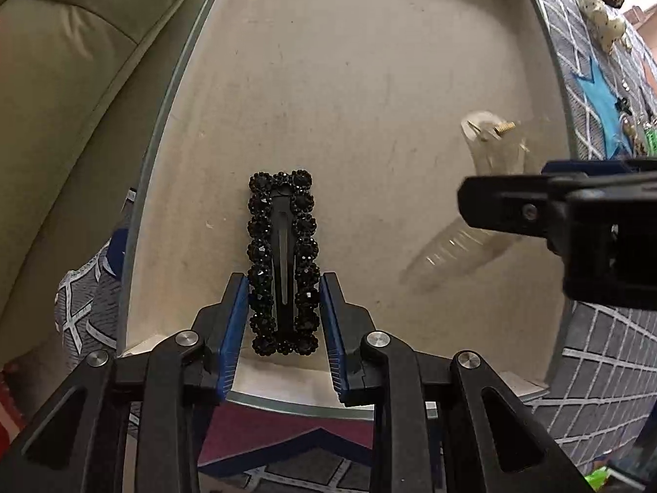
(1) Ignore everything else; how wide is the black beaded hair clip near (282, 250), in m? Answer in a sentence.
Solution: A gripper closing on the black beaded hair clip near (282, 250) needs an opening of about 0.025m.
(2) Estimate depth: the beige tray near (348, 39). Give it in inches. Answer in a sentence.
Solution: The beige tray near (348, 39) is at a depth of 5.8in.
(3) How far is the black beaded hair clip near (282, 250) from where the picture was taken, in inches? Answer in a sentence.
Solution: From the viewpoint of this photo, the black beaded hair clip near (282, 250) is 4.8in away.
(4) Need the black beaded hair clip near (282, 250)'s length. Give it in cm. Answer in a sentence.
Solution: Lengthwise, the black beaded hair clip near (282, 250) comes in at around 7.9cm.
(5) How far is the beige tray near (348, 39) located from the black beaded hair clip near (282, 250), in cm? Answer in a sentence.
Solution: Going straight from the beige tray near (348, 39) to the black beaded hair clip near (282, 250) covers 11.9cm.
